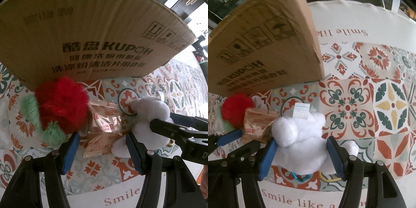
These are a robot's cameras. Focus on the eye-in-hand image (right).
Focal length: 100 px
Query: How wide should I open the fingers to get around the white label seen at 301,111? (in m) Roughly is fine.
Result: ~0.02 meters
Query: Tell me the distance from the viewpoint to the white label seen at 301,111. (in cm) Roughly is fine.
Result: ~12 centimeters
